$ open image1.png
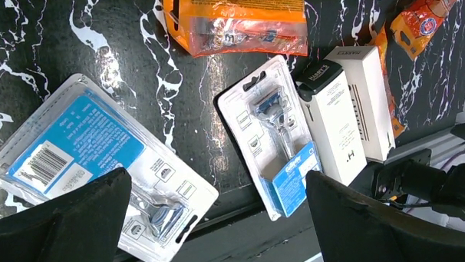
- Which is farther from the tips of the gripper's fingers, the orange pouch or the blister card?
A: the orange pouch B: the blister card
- B
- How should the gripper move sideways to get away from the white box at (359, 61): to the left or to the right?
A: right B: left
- B
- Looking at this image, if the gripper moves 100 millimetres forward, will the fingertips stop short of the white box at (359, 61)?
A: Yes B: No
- A
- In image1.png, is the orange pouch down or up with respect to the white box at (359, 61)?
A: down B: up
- B
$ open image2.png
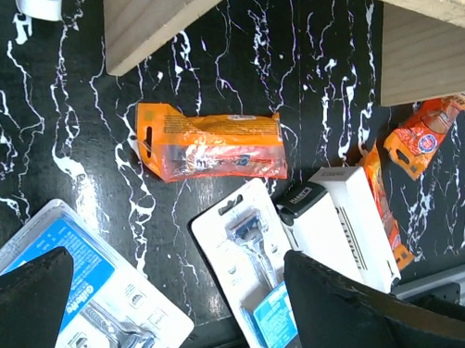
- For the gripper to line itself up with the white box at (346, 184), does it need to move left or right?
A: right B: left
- A
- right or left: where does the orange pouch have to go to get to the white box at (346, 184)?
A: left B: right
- B
